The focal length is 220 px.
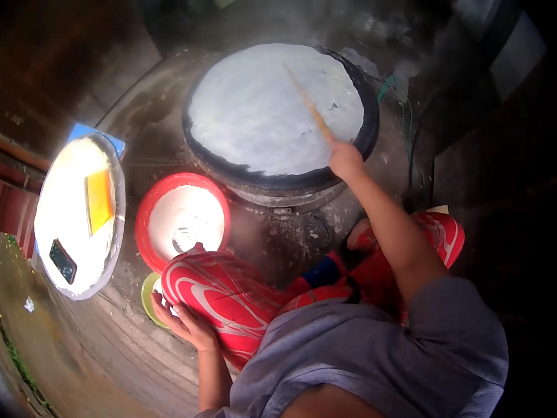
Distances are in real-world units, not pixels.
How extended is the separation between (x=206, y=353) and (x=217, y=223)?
462 millimetres

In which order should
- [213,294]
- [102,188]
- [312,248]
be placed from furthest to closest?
[312,248], [102,188], [213,294]

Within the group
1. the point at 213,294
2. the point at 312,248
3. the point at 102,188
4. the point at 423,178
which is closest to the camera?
the point at 213,294

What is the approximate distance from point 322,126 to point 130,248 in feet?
2.865

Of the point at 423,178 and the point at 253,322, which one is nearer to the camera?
the point at 253,322

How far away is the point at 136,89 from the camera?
0.943 metres

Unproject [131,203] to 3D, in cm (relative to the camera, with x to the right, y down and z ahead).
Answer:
(-65.3, -1.8, 79.3)

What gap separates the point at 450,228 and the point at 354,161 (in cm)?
28.0

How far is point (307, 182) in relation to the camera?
0.507 meters

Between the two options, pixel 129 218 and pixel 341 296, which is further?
pixel 129 218

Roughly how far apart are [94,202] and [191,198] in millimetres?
358

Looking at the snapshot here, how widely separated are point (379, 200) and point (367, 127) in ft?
0.934

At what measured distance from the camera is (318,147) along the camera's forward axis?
1.696ft

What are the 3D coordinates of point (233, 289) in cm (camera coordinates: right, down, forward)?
(-8.3, 15.4, 38.4)

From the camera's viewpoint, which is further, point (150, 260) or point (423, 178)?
point (423, 178)

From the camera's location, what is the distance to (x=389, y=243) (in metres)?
0.339

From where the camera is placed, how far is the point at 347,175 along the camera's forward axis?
39.9 cm

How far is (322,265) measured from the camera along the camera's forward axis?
0.582 m

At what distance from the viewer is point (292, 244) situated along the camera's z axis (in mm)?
769

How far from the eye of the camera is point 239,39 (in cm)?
102.5

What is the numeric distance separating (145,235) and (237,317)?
52.5cm

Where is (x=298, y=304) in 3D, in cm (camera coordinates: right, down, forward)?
(4.2, 18.9, 39.5)

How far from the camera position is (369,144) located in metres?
0.533
